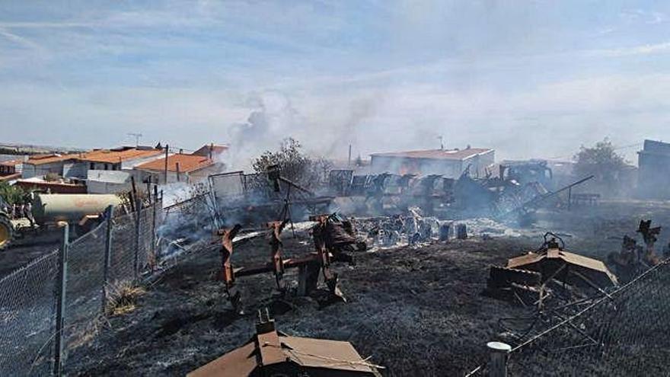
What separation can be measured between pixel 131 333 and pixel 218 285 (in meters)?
3.13

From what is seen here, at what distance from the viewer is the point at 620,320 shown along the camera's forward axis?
28.3ft

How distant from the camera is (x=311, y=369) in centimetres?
380

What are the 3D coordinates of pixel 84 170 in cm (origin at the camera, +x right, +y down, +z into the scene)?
(-2158, -157, 4338)

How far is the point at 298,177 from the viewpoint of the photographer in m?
27.9

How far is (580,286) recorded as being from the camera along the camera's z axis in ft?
34.6

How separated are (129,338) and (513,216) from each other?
64.1 ft

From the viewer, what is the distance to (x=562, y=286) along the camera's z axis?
10312 mm

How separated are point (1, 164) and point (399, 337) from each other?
49.4 metres

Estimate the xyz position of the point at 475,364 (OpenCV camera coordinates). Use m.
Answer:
(1.93, 2.42, 6.93)

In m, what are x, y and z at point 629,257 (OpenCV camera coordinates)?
(6.98, 1.64, 11.95)

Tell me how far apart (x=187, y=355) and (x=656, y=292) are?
8986 millimetres

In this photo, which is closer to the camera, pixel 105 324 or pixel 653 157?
pixel 105 324

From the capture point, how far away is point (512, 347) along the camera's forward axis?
744 cm

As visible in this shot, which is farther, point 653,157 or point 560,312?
point 653,157

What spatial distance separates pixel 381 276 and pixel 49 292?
7.09 m

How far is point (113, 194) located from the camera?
85.8 ft

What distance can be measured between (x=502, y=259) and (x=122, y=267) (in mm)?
9727

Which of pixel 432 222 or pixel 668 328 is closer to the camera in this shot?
pixel 668 328

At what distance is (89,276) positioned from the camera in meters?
10.6

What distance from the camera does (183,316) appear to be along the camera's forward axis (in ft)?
30.9

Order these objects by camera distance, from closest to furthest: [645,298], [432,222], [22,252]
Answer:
[645,298]
[22,252]
[432,222]

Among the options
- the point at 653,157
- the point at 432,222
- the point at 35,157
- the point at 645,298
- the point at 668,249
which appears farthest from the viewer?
the point at 35,157
